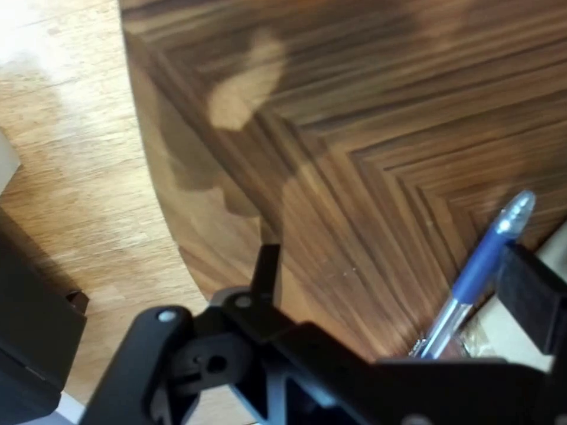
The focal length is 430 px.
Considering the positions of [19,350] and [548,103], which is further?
[19,350]

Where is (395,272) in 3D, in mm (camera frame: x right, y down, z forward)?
(47, 25, 178)

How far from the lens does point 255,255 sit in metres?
0.167

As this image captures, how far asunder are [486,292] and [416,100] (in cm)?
9.4

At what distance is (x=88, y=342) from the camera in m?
1.792

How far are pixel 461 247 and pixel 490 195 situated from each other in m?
0.027

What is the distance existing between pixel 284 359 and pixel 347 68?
0.077 m

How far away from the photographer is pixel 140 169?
1236 millimetres

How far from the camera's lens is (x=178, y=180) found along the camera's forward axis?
0.462 ft

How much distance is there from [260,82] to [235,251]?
0.069 metres

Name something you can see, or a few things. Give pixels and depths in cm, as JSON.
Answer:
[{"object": "blue grip", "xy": [476, 268], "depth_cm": 16.5}]

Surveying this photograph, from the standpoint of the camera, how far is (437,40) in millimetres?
113

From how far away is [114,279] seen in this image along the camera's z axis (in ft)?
5.076

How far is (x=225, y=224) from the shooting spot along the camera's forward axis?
0.508 ft

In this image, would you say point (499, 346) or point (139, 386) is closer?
point (139, 386)

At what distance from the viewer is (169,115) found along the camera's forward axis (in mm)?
125

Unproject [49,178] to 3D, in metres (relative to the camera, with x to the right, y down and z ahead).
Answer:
(-0.641, -0.093, 1.237)

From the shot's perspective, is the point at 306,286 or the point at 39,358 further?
the point at 39,358
